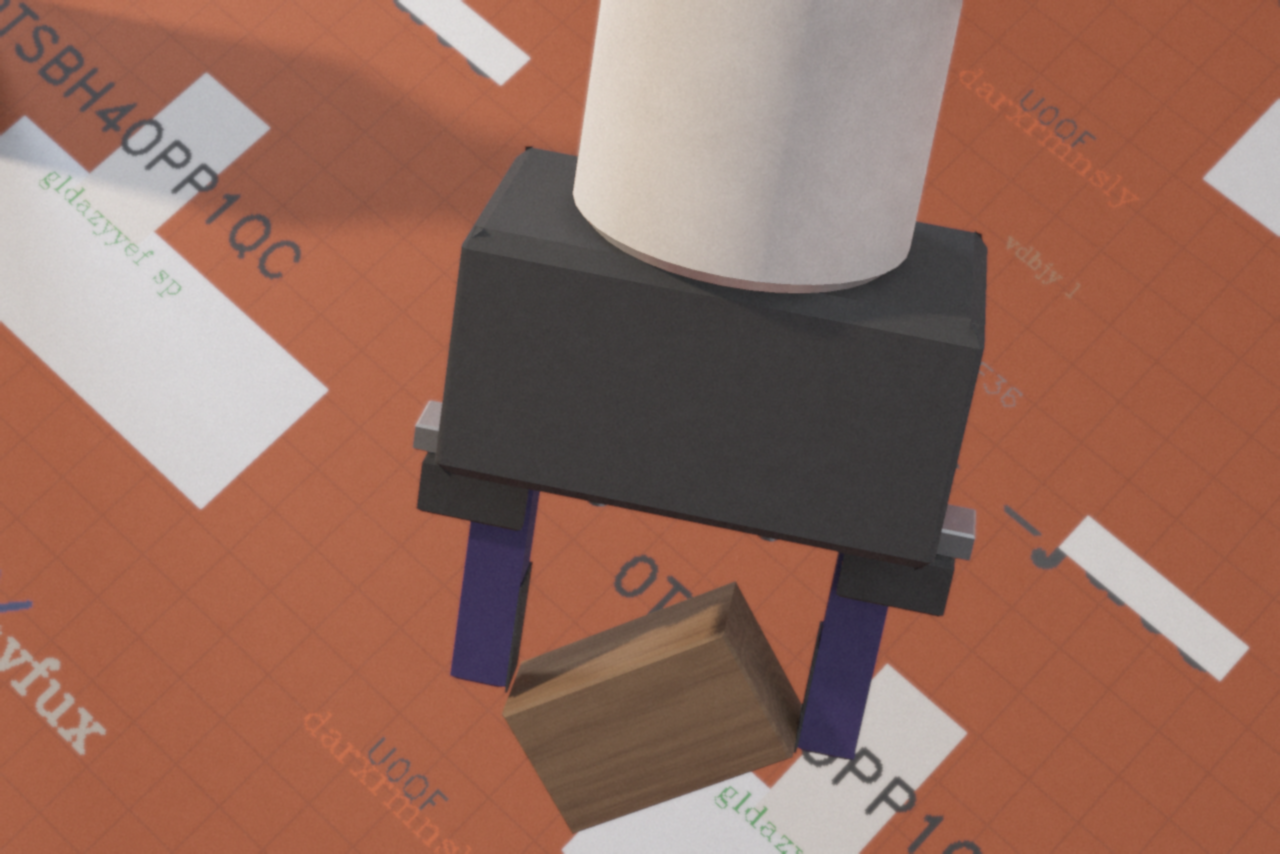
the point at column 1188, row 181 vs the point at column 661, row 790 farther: point at column 1188, row 181
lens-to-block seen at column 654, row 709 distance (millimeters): 480
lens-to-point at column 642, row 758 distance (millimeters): 486
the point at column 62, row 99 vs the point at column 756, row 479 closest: point at column 756, row 479
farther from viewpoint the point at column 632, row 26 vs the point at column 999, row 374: point at column 999, row 374
